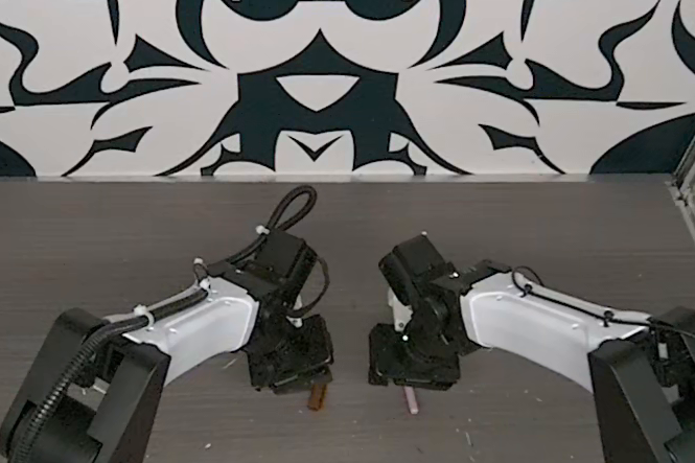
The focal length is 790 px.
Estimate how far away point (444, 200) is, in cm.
126.2
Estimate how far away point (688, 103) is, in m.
1.17
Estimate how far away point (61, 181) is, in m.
1.26
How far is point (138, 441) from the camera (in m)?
0.59
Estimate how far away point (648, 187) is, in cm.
125.6
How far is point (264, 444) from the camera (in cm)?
94.8
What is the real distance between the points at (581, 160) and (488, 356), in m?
0.42
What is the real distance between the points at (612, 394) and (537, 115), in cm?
72.8
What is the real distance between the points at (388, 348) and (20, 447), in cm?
46.5
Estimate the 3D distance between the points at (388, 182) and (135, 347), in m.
0.75
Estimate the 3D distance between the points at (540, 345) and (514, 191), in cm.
62.9
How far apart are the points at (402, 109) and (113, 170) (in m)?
0.46
